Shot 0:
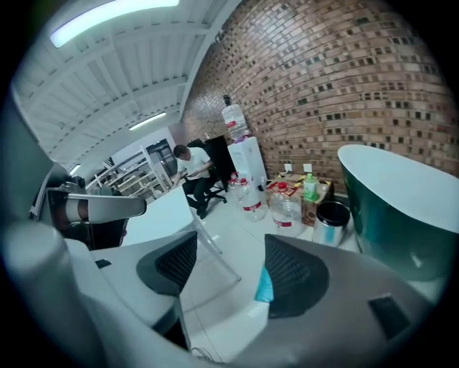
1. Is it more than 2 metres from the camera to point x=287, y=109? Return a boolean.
false
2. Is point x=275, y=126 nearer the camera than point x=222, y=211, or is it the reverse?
point x=275, y=126
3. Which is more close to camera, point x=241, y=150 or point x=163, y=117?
point x=241, y=150
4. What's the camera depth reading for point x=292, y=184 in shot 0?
roughly 1.01 metres
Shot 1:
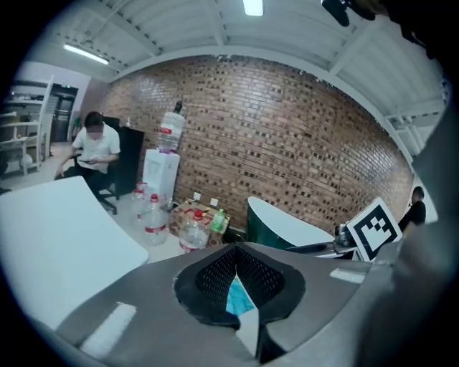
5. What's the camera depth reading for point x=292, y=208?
roughly 1.21 metres
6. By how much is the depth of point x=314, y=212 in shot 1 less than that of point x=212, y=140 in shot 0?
0.72 metres
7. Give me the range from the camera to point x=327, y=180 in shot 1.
roughly 1.07 metres
